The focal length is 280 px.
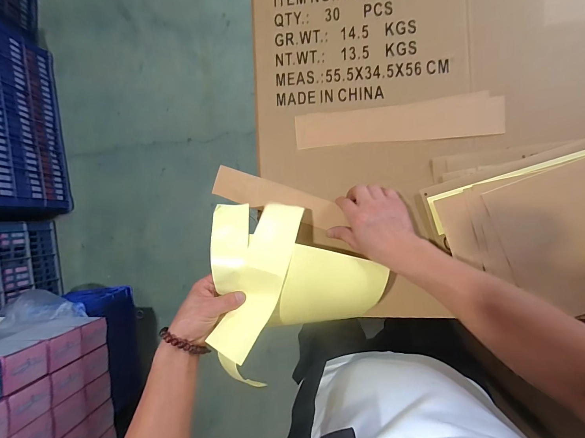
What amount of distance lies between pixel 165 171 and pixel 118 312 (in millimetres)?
675

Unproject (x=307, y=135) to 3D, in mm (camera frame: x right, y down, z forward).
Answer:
(25, -139, 465)

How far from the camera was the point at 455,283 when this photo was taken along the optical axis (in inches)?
12.90

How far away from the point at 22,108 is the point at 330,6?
152.2 centimetres

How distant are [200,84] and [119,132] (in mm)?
454

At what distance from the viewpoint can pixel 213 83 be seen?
4.227 feet

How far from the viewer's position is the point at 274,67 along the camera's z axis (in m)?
0.47

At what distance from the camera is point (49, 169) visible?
4.354ft

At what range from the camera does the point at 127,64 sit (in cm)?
135.7

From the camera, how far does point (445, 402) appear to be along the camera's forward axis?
0.904ft

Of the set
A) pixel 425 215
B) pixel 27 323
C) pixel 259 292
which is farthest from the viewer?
pixel 27 323

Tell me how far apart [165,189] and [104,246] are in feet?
1.36

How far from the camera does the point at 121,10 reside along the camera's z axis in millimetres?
1402

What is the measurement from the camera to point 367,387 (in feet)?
1.03

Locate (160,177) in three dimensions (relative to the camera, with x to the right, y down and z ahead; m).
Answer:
(-0.636, -0.200, 1.342)

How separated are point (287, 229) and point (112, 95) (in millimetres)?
1448

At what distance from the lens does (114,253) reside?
53.95 inches

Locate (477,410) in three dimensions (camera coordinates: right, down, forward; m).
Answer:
(0.172, 0.179, 0.269)

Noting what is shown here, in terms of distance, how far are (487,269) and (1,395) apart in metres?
1.13

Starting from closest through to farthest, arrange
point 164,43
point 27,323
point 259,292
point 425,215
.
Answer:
point 259,292 < point 425,215 < point 27,323 < point 164,43

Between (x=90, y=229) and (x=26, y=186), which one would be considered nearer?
(x=26, y=186)

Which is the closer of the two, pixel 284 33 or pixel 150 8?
pixel 284 33

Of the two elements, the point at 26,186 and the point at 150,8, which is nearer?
the point at 26,186
